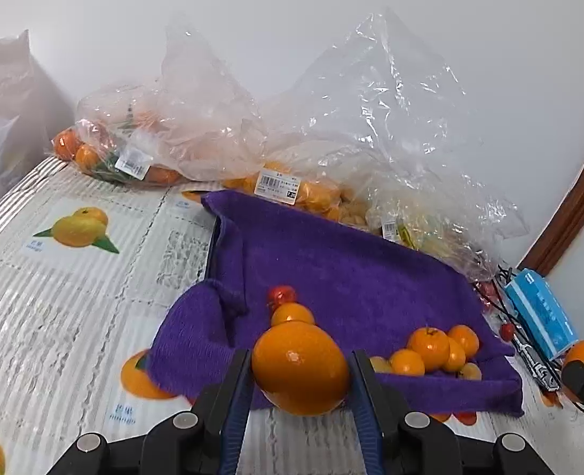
Q: Estimate the camera's range to the spot at pixel column 210, row 109.
A: Around 29.5 centimetres.
Q: Estimate the camera's range to the spot at pixel column 273, row 285.
A: Around 30.3 centimetres.
Q: Estimate the camera's range to the spot at pixel column 26, row 220.
A: Around 24.1 centimetres.
Q: Estimate the camera's range to the spot at pixel column 337, row 34.
A: Around 42.5 centimetres.
Q: Estimate the camera's range to the spot at pixel column 527, row 90.
A: Around 46.0 centimetres.
Q: Estimate the camera's range to the spot at pixel column 508, row 133.
A: Around 51.1 centimetres.
